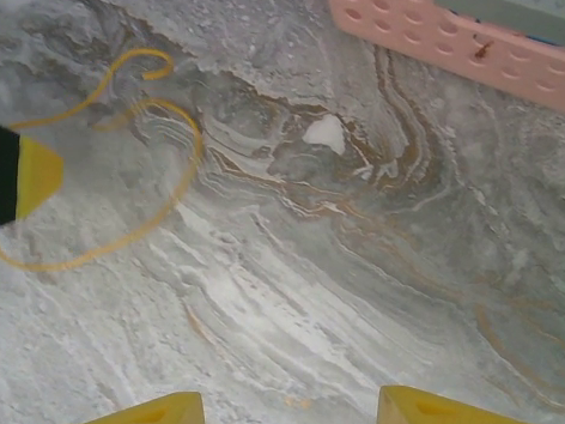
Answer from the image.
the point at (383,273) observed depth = 8.3 in
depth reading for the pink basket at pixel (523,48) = 6.8 in
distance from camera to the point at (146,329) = 9.0 in
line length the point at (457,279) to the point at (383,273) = 1.3 in
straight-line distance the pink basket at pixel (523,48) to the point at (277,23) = 5.0 in
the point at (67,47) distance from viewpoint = 11.0 in
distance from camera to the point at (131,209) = 9.7 in
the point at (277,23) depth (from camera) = 9.9 in
